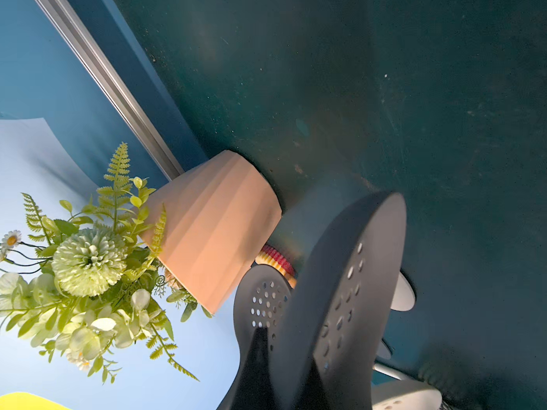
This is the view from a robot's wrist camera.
Estimate depth: the point at 12,109. [cm] Roughly is fine.
=> 35 cm.
Next, the distance between the point at 482,57 and the point at 273,276. [cm] Roughly is fine.
=> 24 cm.
Which lies at a shorter distance from the camera: the point at 297,397 or the point at 229,220?
=> The point at 297,397.
Which of the two, the point at 157,378 or the point at 482,57, is further from the camera?
=> The point at 157,378.
Give the depth of the point at 273,276 relative to the camera. [cm] Roughly is fine.
=> 29 cm.
The point at 77,57 is how far from the camera, in cm? Roughly is fine.
=> 36 cm.
In the actual world, the point at 157,378 is how far from the point at 12,109, in cm? Roughly is fine.
=> 61 cm.
